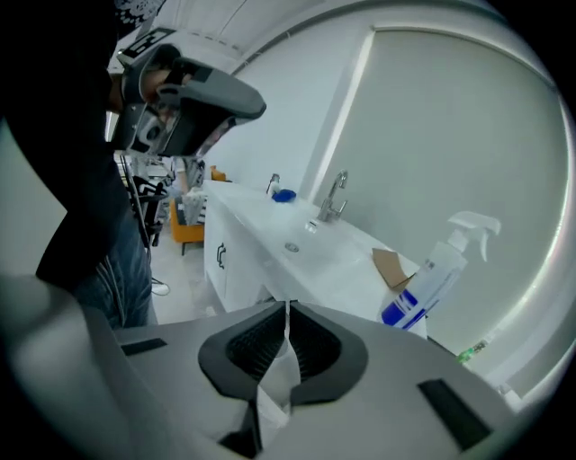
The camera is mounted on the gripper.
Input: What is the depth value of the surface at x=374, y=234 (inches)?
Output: Around 28.2 inches.
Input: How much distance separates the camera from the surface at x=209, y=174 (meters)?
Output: Approximately 1.295 meters.
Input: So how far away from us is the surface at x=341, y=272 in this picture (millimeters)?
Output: Close to 330 millimeters.
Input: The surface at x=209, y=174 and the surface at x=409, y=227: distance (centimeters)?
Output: About 178.8 centimeters, straight-line.
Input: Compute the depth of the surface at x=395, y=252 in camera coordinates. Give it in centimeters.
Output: 47.5 centimeters, roughly.
